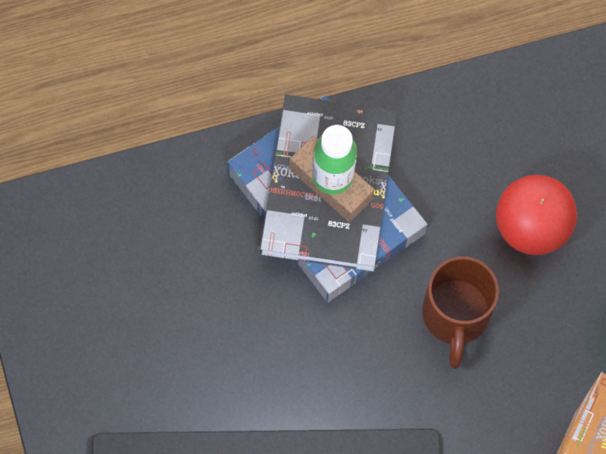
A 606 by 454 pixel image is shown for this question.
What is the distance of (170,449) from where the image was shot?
219.3 cm

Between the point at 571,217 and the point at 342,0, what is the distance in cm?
119.6

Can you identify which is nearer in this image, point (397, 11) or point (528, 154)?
point (528, 154)

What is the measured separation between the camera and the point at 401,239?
2.247 metres

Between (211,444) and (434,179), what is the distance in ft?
1.236

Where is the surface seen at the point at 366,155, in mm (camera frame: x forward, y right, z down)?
(2255, 66, -75)

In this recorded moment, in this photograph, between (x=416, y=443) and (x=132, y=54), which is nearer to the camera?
(x=416, y=443)

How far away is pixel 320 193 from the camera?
7.311ft

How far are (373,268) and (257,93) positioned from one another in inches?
43.50

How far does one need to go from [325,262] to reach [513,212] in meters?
0.203

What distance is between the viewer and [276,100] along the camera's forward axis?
10.824 feet

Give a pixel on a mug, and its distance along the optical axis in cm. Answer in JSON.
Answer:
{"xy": [460, 303], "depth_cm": 225.8}

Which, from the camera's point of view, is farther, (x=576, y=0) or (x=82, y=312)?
(x=576, y=0)

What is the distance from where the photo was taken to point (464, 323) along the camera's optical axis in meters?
2.172

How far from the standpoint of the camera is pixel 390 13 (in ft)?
10.989

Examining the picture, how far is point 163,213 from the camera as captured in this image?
228.5 centimetres

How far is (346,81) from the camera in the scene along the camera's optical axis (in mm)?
3312

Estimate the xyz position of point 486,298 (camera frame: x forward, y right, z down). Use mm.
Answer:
(2250, 193, 75)

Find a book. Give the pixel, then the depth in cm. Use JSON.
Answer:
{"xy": [307, 212], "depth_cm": 223.4}
